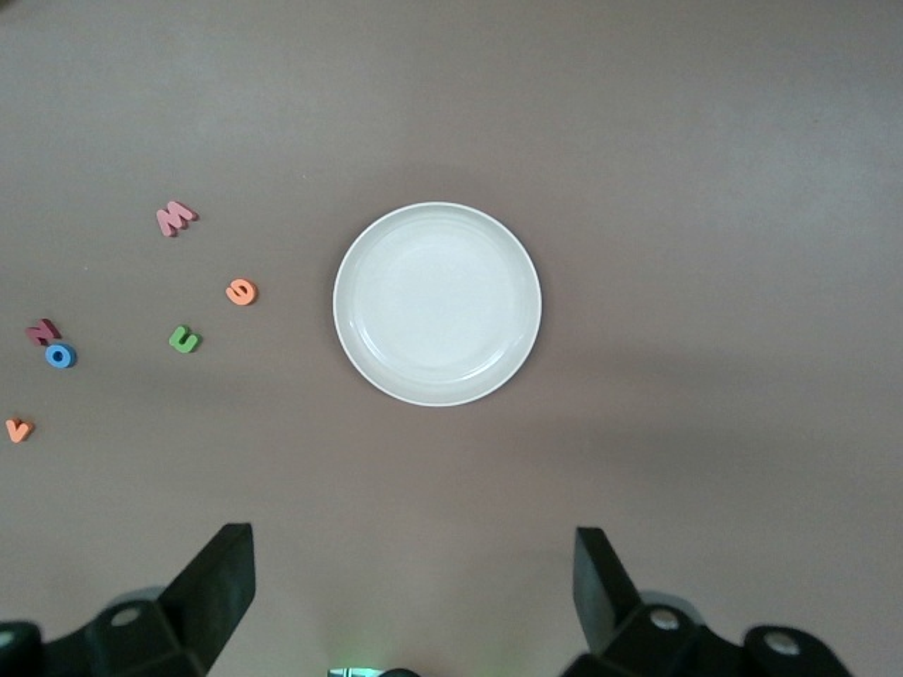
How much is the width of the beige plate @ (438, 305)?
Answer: 20.0 cm
